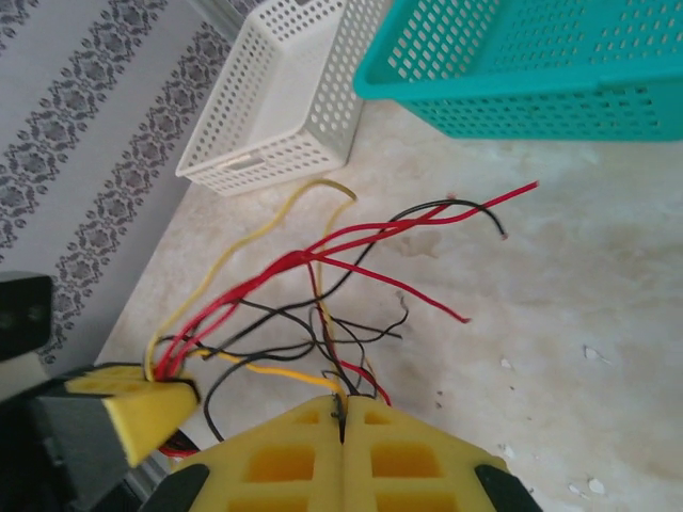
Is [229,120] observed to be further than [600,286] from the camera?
Yes

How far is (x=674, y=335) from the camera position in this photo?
23.1 centimetres

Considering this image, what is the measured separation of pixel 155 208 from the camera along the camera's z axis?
769mm

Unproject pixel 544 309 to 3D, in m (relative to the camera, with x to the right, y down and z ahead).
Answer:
(0.136, 0.033, 0.280)

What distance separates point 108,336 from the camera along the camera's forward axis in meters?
0.732

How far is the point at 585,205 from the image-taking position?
0.294 meters

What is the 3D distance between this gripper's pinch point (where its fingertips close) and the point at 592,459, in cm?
20.7

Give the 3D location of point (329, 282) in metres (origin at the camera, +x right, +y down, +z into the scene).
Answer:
(-0.012, 0.021, 0.419)

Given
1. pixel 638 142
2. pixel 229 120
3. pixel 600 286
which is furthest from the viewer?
pixel 229 120

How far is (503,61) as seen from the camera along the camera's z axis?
398 millimetres

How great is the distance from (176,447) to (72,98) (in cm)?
66.0

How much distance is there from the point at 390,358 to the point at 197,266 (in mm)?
361

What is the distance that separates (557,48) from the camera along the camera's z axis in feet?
1.196

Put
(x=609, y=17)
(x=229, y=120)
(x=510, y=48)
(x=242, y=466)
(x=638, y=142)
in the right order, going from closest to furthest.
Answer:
1. (x=242, y=466)
2. (x=638, y=142)
3. (x=609, y=17)
4. (x=510, y=48)
5. (x=229, y=120)

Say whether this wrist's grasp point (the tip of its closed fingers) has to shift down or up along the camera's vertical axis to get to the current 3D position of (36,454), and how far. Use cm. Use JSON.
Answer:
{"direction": "down", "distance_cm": 5.8}

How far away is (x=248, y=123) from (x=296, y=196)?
9.22 inches

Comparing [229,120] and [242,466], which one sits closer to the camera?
[242,466]

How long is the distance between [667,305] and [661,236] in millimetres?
45

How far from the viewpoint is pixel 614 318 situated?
0.253 metres

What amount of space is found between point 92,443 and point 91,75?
67.8 centimetres

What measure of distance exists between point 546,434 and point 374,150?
0.324 metres

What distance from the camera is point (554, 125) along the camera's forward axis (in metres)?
0.300

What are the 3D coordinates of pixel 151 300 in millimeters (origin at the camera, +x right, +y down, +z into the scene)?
(-291, 61, 638)

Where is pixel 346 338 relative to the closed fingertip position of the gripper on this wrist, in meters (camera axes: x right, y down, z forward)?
(0.003, 0.034, 0.280)

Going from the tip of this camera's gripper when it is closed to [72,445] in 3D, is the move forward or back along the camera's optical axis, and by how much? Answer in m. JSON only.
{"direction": "forward", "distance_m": 0.103}

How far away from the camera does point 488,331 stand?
0.297 m

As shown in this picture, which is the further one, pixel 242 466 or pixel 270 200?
pixel 270 200
